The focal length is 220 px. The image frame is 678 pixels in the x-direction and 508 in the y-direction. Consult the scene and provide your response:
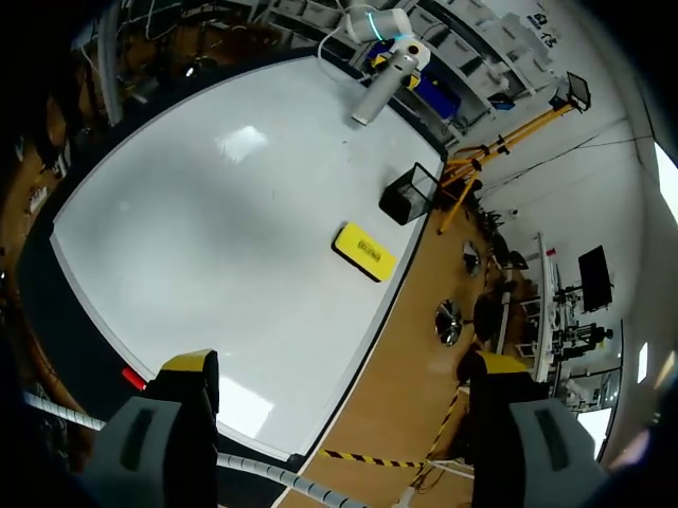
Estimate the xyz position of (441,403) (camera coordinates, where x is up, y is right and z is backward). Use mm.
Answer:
(-1146, 764, -1375)

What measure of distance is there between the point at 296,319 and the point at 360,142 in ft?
1.346

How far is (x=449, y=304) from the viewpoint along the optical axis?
5.413 ft

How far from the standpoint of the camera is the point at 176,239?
246mm

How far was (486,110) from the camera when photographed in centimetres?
150.7

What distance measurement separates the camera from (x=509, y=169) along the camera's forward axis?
6.040ft

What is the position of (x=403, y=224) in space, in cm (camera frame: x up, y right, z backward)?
(7.1, 12.2, -45.2)

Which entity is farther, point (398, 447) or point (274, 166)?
point (398, 447)

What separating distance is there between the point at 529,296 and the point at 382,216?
4057 mm

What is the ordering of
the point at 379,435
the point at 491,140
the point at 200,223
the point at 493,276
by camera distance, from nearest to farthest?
the point at 200,223 < the point at 379,435 < the point at 491,140 < the point at 493,276

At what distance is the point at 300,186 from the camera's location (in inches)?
14.34

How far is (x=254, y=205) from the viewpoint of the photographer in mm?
316

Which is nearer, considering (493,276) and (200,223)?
(200,223)

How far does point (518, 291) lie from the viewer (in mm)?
2680

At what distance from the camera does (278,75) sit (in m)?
0.415

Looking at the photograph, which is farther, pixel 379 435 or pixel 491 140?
pixel 491 140

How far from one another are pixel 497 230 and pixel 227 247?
3140 mm

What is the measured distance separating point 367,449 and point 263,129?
5.249ft

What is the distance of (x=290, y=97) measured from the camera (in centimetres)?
41.2

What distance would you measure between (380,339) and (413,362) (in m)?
0.334

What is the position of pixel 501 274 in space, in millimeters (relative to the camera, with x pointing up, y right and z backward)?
(-201, 2020, -2358)

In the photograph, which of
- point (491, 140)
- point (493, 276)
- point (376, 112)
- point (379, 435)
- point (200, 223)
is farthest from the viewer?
point (493, 276)

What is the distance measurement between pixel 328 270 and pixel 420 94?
180.8 cm
